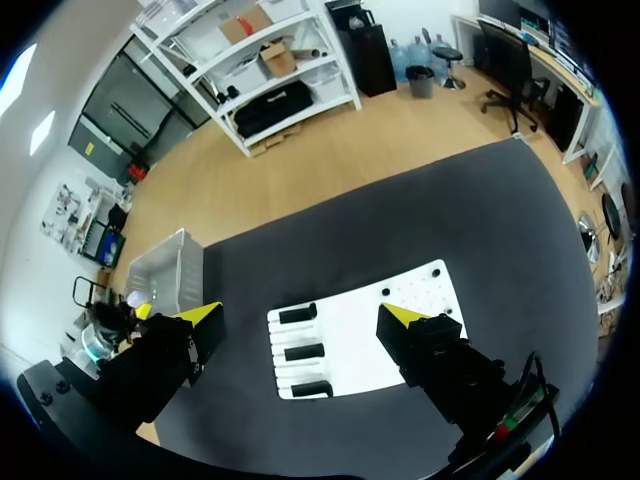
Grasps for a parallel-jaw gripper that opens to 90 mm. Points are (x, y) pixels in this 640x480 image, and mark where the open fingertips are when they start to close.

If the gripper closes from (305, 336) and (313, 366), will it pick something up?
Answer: Yes

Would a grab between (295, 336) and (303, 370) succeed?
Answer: Yes

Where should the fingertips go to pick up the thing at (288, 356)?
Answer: [[306, 338], [311, 364]]

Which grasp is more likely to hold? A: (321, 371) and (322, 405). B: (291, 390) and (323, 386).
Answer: A

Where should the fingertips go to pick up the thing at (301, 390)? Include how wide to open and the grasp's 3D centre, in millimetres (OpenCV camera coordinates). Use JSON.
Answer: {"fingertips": [[314, 374], [314, 400]], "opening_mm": 46, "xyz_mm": [10, 232, 255]}

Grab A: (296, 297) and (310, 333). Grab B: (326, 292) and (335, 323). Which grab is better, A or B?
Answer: A

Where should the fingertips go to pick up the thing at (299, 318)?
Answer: [[299, 303], [304, 328]]

